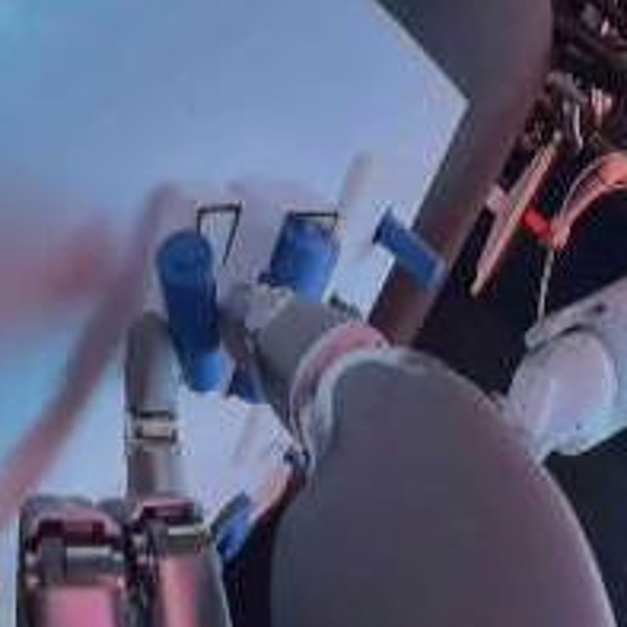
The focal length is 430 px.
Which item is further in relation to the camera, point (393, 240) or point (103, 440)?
point (393, 240)

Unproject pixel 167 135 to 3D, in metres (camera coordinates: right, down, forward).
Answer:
(-0.037, -0.040, 0.109)

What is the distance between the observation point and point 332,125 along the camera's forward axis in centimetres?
18.0

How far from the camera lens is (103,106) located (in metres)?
0.09

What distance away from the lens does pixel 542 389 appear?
0.40 metres

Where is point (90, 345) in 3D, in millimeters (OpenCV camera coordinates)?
(-66, 5, 117)

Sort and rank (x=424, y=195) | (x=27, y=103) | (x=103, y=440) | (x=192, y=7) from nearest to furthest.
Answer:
1. (x=27, y=103)
2. (x=192, y=7)
3. (x=103, y=440)
4. (x=424, y=195)

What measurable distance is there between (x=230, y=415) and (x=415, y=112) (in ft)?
0.58

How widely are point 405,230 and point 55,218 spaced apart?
0.21 meters

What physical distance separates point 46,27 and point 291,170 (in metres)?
0.11

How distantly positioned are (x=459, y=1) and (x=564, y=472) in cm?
221.9

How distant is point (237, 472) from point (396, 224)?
174 millimetres

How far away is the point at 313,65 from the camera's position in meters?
0.15

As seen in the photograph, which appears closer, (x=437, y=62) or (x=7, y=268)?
(x=7, y=268)

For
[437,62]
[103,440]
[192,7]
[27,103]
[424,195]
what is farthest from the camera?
[424,195]

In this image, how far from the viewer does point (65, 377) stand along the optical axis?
11.2 centimetres

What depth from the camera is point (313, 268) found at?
0.15 meters

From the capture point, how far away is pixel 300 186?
18.0 cm

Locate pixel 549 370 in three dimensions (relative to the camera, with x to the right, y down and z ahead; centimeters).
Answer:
(24.0, 3.5, 40.9)

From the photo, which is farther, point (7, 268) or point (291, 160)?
point (291, 160)

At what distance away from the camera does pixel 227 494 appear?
12.06 inches

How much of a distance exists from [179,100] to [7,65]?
0.156 feet

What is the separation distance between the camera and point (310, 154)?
0.576 feet
